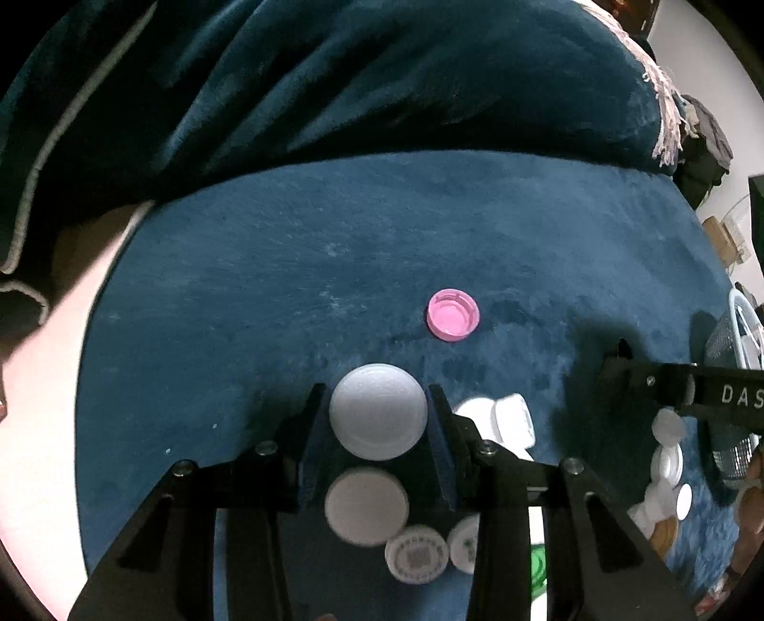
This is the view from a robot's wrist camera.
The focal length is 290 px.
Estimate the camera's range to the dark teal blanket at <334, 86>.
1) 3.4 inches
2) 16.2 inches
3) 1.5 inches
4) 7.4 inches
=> 4
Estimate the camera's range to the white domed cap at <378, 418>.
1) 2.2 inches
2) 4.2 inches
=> 2
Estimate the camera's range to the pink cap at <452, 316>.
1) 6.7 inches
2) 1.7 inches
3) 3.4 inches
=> 1
